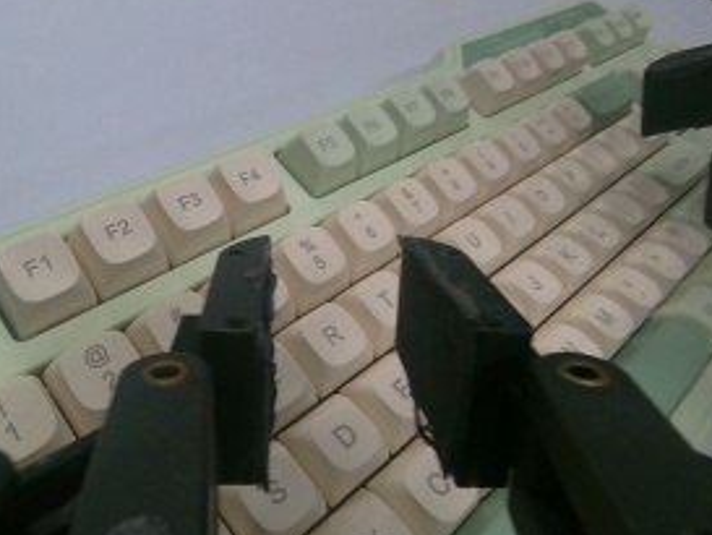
Is the spot at (x=413, y=322) further away from the camera than the spot at (x=144, y=160)? Answer yes or no.
No
Estimate the depth separation of the spot at (x=217, y=238) relative to the spot at (x=629, y=442). A rough figure will do.
8 cm
How far from the camera would you say the spot at (x=340, y=11) is? A rough figure will do.
30 cm
Say the depth of the spot at (x=345, y=502). A rough figure will do.
11 cm
Tell me how far into the scene the spot at (x=76, y=204) sits, measured from the camera. A rough figure will do.
17 cm
Measure how far the spot at (x=345, y=502) and the spot at (x=413, y=322) are from each other. A rough figure will do.
4 cm
